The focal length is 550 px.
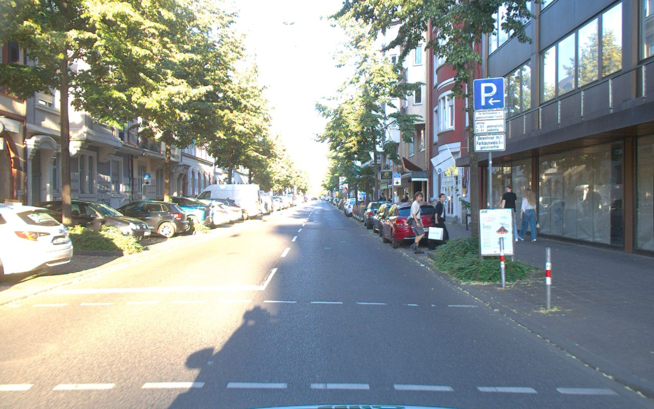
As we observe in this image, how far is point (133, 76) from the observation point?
1740cm

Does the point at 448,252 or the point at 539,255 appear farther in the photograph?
the point at 539,255

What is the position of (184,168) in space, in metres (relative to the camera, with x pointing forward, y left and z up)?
(47.13, 12.63, 2.69)

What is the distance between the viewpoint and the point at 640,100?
13.1 m

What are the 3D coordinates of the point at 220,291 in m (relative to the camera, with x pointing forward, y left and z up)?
(9.29, 1.89, -1.46)

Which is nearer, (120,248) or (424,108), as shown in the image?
(120,248)

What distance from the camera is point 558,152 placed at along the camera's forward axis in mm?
18075

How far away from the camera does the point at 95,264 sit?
13439 mm

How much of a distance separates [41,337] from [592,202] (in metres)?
14.4

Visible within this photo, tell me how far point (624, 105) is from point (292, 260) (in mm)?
9159

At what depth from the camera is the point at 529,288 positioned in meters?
9.56

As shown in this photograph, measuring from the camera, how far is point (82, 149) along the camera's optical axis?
2682 cm

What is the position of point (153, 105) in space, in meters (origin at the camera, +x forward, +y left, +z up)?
(15.94, 5.19, 2.65)

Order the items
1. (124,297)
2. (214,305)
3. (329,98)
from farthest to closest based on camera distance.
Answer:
(329,98) > (124,297) > (214,305)

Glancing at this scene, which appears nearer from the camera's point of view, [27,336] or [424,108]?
[27,336]

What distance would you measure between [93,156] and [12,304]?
22.8 meters

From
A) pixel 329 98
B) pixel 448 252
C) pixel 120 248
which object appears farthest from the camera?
pixel 329 98

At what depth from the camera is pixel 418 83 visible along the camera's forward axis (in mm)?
36601

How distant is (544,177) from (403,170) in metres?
23.2

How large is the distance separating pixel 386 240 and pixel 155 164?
76.9 feet

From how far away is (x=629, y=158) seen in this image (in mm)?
13704

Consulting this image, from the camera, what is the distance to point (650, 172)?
1291 centimetres

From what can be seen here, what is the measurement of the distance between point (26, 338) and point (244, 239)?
52.8 feet
